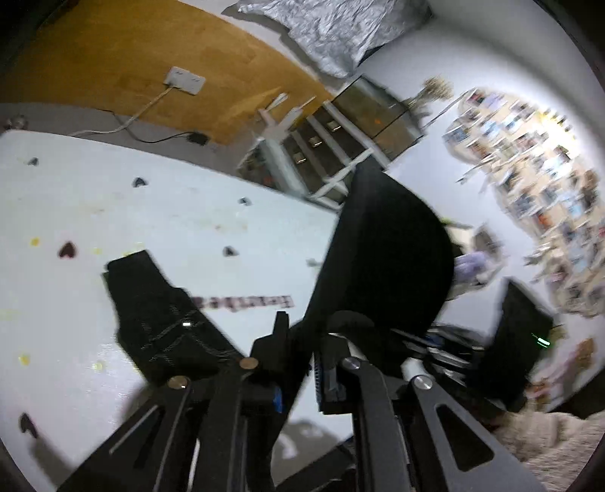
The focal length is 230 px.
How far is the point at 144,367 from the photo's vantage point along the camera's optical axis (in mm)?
190

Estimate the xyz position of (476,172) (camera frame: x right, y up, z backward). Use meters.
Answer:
(0.605, 0.302, -0.587)

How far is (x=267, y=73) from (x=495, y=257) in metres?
1.116

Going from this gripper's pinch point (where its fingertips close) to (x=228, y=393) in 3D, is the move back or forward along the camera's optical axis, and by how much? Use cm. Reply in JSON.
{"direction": "back", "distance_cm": 7.0}

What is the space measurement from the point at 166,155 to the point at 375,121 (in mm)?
758

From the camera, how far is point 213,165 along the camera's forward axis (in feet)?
2.863

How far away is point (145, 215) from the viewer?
0.317m

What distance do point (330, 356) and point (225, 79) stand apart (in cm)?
107.8

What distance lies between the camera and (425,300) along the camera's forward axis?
0.175 m

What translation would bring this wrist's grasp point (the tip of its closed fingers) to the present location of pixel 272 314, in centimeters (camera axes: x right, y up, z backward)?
(-5.0, -6.2, -27.1)

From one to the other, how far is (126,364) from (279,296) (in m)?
0.300

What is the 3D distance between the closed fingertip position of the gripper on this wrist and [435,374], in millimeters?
123

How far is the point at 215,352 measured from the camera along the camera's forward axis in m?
0.257

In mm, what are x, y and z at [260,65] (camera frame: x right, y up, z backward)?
(-171, 833, -725)

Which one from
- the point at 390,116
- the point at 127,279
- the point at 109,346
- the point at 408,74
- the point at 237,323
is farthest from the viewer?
the point at 408,74

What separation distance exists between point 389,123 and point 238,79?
26.08 inches

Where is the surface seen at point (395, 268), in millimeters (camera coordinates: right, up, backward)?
(71, -7, -164)

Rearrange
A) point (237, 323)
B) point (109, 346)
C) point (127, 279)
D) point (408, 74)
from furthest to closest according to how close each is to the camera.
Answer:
point (408, 74), point (237, 323), point (127, 279), point (109, 346)

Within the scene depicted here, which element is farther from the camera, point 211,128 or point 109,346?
point 211,128

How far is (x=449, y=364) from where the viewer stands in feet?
0.522

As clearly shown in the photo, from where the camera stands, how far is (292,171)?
2.734 feet

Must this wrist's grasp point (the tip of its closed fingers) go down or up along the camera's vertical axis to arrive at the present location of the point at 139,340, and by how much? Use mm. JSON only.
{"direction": "down", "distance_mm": 55}

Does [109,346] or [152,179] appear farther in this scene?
[152,179]

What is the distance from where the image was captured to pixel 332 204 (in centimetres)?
89.4

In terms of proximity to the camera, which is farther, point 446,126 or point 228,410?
point 446,126

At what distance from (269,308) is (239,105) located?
3.093ft

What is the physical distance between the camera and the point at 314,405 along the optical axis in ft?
1.109
